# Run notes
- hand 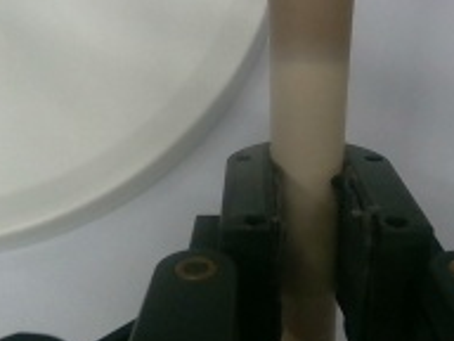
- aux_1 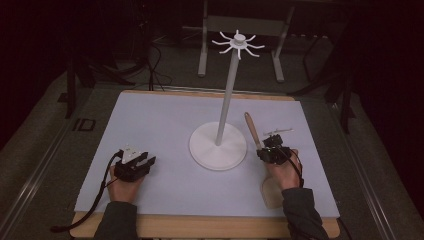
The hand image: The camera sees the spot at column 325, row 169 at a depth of 8.9 cm.
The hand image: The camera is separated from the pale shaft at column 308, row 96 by 8.2 cm.
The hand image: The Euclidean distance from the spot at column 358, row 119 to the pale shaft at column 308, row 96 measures 8.6 cm.
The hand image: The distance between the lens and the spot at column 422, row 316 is 7.4 cm.
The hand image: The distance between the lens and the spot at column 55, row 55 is 16.6 cm.
